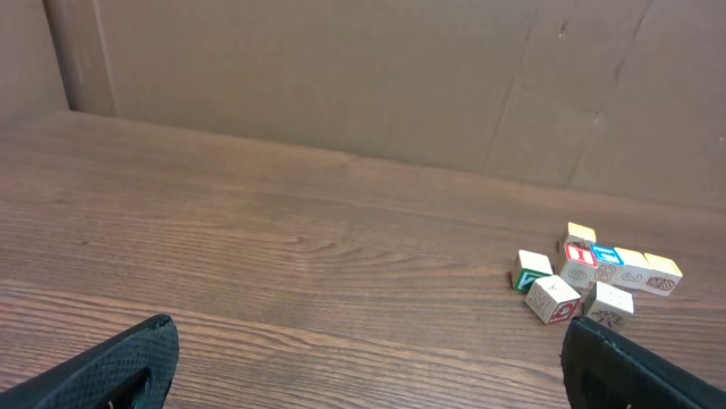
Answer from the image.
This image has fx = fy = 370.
**How far left/right must the TCP travel to sit in line with the pale block at 666,274? Report lengths in m.**
right: 0.321

**From the fingertips, how far forward (along the gripper axis) is the pale block at 666,274? Report lengths in m.**
0.246

